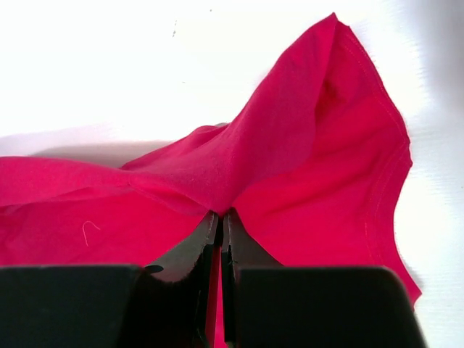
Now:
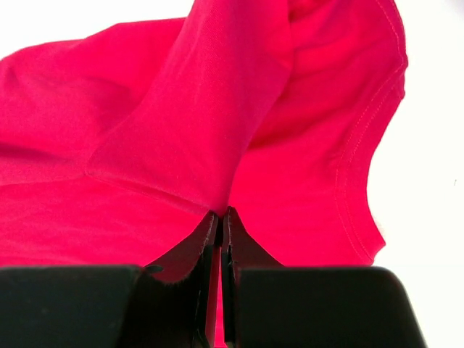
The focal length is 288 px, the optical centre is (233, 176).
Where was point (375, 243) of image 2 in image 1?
[411, 290]
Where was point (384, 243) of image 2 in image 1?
[420, 293]
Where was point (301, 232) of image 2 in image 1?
hidden
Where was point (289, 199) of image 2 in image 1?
[328, 248]
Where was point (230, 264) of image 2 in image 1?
on the gripper
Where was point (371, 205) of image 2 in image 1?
[401, 255]
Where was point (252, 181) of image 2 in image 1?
[297, 233]
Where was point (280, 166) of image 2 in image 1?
[319, 220]
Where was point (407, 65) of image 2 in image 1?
[409, 143]
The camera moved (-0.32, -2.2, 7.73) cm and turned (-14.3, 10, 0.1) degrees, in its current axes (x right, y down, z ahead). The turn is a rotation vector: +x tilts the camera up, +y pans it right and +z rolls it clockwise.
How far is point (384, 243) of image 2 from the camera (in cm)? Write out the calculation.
Same point in image 1: (420, 293)
Lens distortion: small
Corrected for the turn = (420, 293) rotated by (14.3, -10, -0.1) degrees = (347, 209)
Shift in x = 347 - 384 = -37 px
Pixels from centre = 347 - 233 = 114 px
Depth = (focal length · move right - pixels from centre · move ahead) / shift = (288 · (-0.32) - 114 · 7.73) / (-37) = (-92.16 - 881.22) / (-37) = -973.38 / (-37) = 26.3 cm
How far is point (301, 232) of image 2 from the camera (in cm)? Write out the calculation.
Same point in image 1: hidden, so can't triangulate
Estimated depth ≈ 26.7 cm
